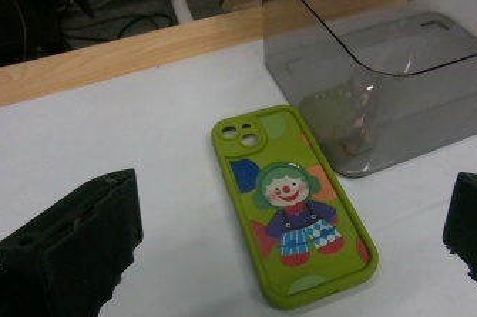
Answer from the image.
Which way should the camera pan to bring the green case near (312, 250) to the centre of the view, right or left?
right
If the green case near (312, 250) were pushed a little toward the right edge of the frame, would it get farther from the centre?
yes
